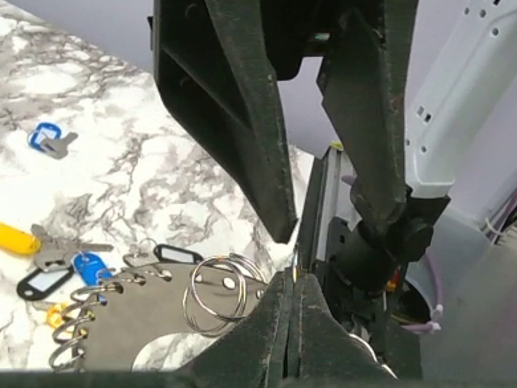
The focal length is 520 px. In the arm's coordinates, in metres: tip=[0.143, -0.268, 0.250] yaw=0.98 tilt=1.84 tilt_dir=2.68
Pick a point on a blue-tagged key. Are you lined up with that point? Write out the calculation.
Blue-tagged key: at (92, 268)
Where the gripper would land, going straight down: below the image
Error right in the image ≈ -0.085 m
Error up in the image ≈ 0.214 m
Image right, in the arm's axes = (cos(yaw), sin(yaw)) = (cos(0.98), sin(0.98)) = (0.557, 0.830)
Image up, in the arm's axes = (-sin(yaw), cos(yaw)) = (-0.830, 0.557)
Move = error right × image right + error up × image up = -0.085 × (0.557, 0.830) + 0.214 × (-0.830, 0.557) = (-0.225, 0.049) m
New position = tip + move = (0.143, -0.268) + (-0.225, 0.049) = (-0.082, -0.219) m
Length of the move = √((-0.225)² + 0.049²) = 0.230 m
Lined up (within 0.02 m)? 0.230 ≥ 0.02, so no
